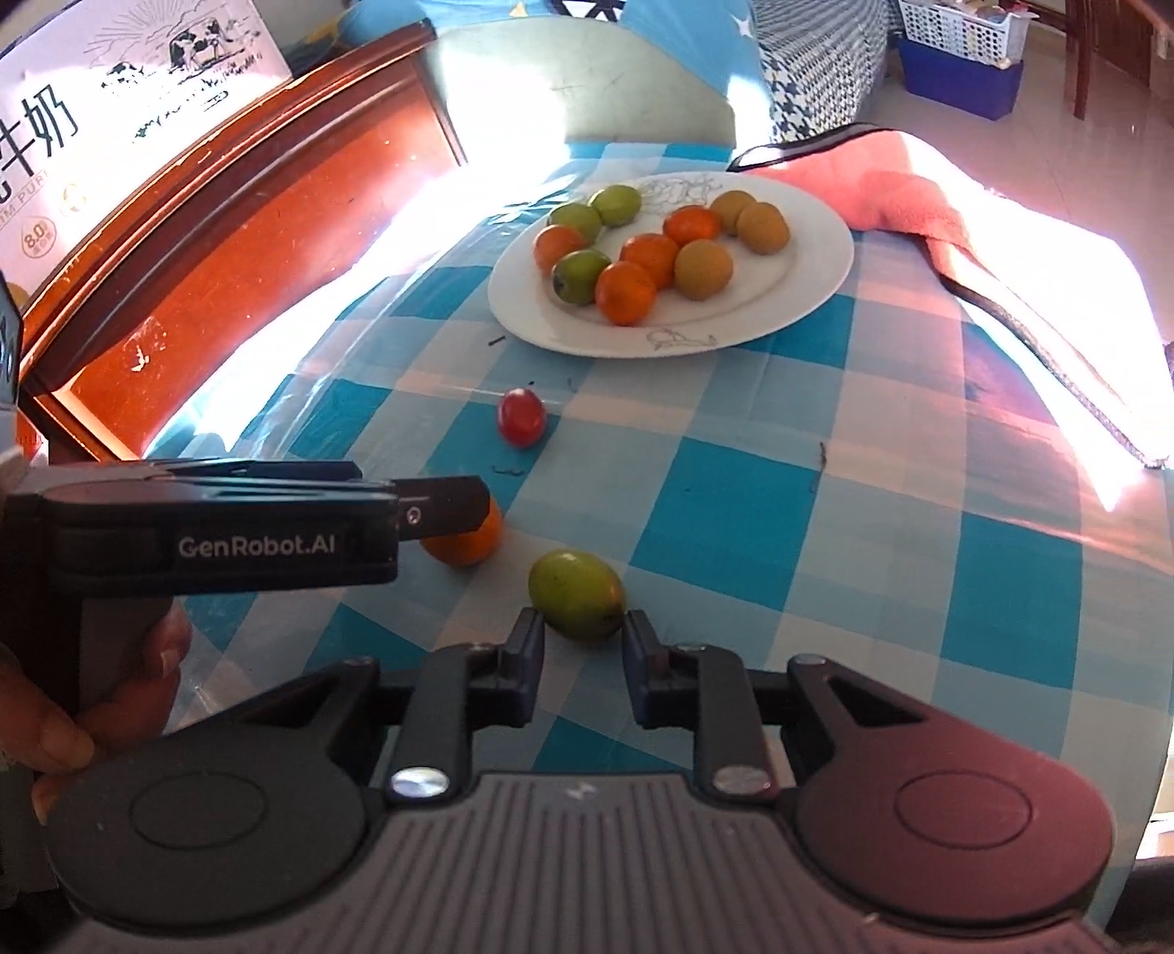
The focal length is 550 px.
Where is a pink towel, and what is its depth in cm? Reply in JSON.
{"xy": [886, 183], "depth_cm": 25.3}
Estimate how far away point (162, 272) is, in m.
0.284
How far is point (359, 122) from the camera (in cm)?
37.8
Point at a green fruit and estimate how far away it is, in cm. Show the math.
Position in the image: (577, 591)
Endpoints: (545, 554), (613, 634)
Span in the image = √((613 − 545)² + (634 − 554)²) = 105 px
Physical span ≈ 2.9 cm
Distance from the camera = focal length × physical span ÷ span in the image = 550 × 2.9 ÷ 105 = 15.2 cm
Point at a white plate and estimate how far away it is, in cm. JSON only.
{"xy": [772, 293], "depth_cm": 23.8}
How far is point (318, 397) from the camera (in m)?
0.313
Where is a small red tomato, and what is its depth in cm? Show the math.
Position in the image: (519, 412)
Endpoints: (521, 388), (521, 448)
Span in the image = 448 − 388 = 60 px
Physical span ≈ 2.6 cm
Distance from the camera = focal length × physical span ÷ span in the image = 550 × 2.6 ÷ 60 = 23.8 cm
